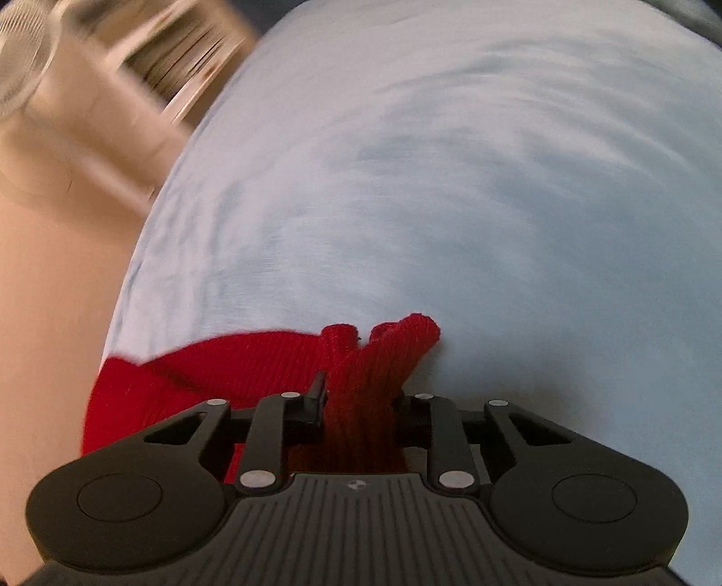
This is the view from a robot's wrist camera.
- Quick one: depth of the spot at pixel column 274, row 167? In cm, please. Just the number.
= 34.2
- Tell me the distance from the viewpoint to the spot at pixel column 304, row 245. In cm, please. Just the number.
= 27.0
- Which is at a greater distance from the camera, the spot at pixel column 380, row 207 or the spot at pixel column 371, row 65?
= spot at pixel column 371, row 65
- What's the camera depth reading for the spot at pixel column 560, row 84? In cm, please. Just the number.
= 23.0
